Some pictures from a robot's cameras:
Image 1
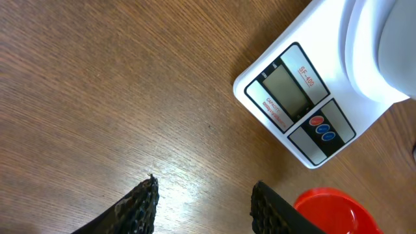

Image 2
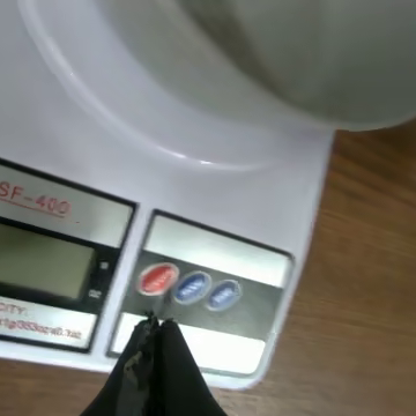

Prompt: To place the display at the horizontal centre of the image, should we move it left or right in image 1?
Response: left

